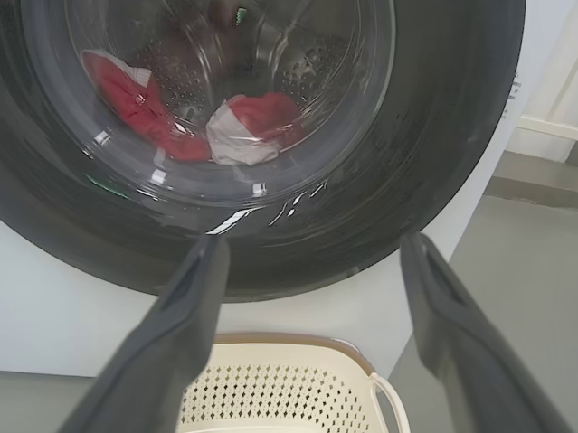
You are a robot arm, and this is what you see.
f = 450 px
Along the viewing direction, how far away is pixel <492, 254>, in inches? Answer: 40.5 inches
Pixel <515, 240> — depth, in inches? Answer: 43.2 inches
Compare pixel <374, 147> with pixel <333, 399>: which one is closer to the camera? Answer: pixel <374, 147>
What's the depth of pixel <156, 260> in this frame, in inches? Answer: 16.9 inches
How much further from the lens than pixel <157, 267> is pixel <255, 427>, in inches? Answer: 6.1 inches
